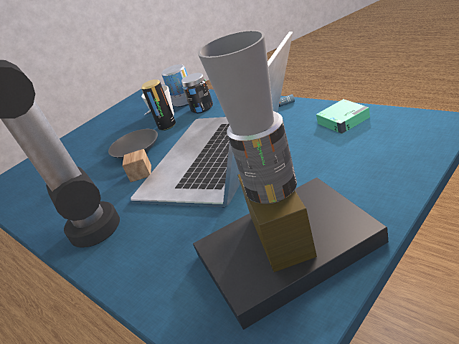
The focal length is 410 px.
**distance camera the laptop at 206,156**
About 0.942 meters.

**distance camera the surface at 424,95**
About 2.674 meters.

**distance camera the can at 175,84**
About 1.215 meters.

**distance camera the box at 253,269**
About 0.598 meters.

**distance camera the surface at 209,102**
About 1.176 meters.

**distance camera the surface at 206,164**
About 0.913 meters.

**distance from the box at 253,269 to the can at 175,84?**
About 0.761 meters.

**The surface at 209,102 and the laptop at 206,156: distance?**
About 0.284 meters.

